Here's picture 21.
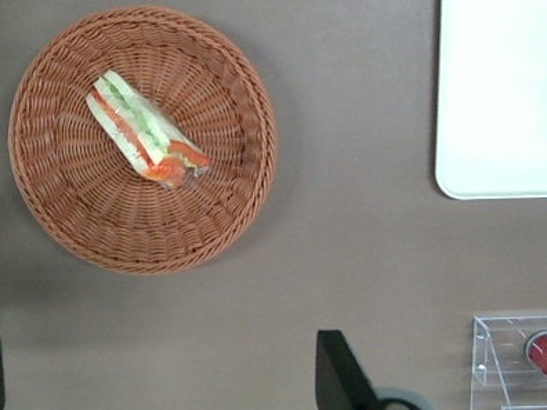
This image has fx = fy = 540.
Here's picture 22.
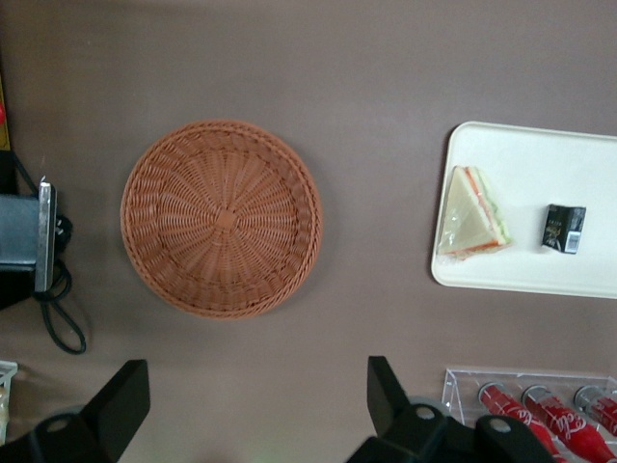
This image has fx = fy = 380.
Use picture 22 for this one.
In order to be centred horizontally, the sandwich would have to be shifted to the left.
